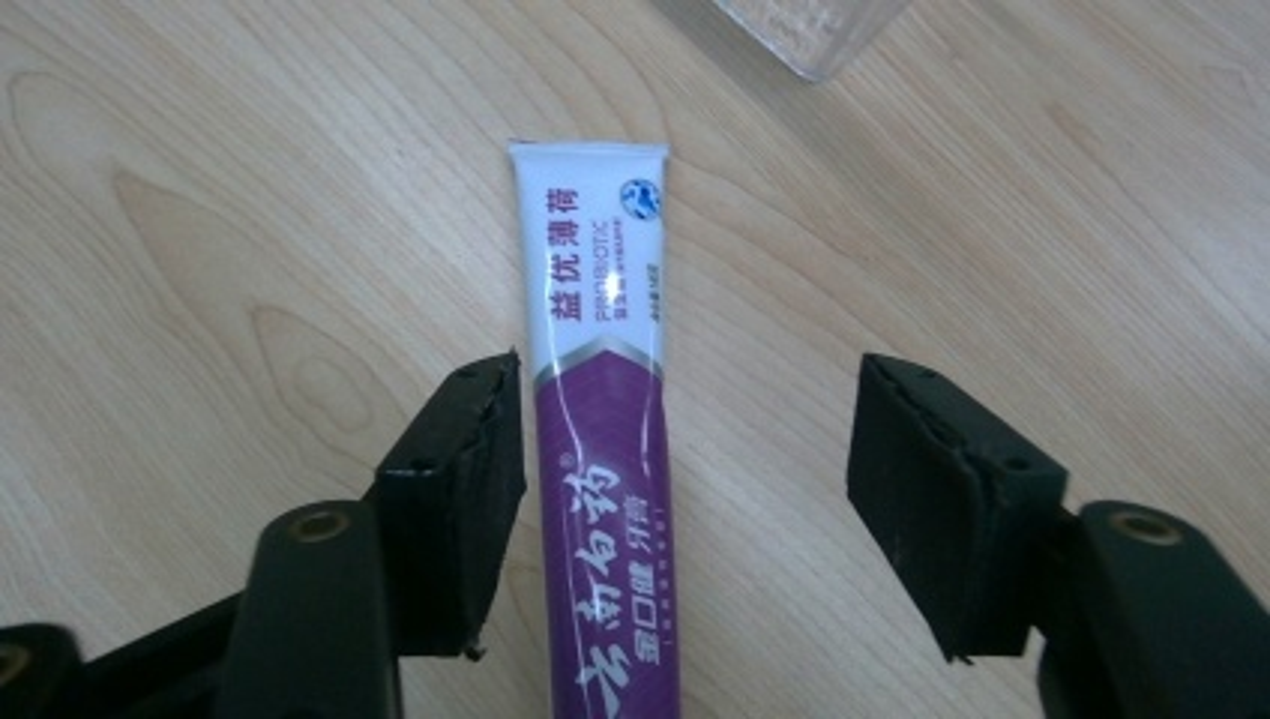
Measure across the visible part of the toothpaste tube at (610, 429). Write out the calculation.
Real size ~ 3.2 cm
Opposite edges: (538, 431), (666, 428)
Size in pixels = sqrt((666 - 538)**2 + (431 - 428)**2) = 128 px
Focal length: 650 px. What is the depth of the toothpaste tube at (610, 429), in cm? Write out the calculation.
Distance = focal length * real size / size in pixels = 650 * 3.2 / 128 = 16.2 cm
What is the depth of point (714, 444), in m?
0.180
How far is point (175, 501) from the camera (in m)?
0.164
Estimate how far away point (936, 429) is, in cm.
8.0
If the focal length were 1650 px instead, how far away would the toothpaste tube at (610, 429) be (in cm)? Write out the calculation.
Distance = focal length * real size / size in pixels = 1650 * 3.2 / 128 = 41.2 cm
